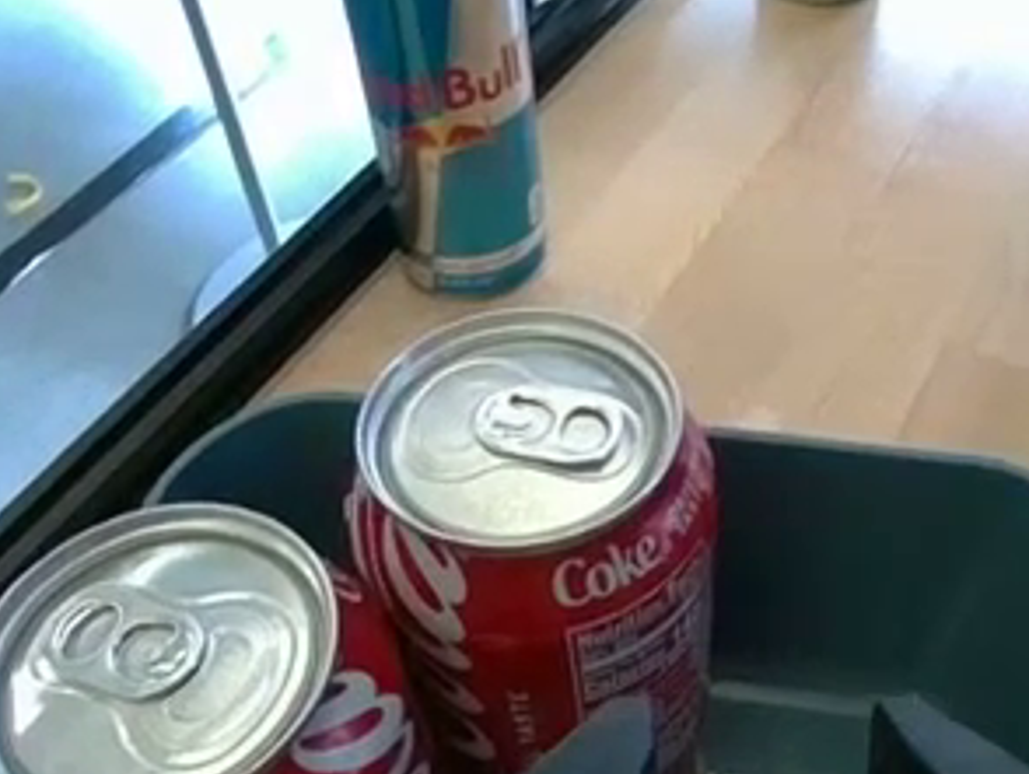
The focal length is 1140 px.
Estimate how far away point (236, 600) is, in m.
0.170
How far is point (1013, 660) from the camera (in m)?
0.258
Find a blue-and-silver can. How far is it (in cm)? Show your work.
Position in the image: (477, 225)
Edges: (369, 107), (528, 86)
Size in the image = √((528 − 369)² + (107 − 86)²) = 160 px
Real size ≈ 4.9 cm
Distance from the camera = focal length × real size / size in the image = 1140 × 4.9 / 160 = 34.9 cm
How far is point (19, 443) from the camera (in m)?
1.529
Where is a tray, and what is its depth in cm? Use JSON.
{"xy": [918, 572], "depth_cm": 26.5}
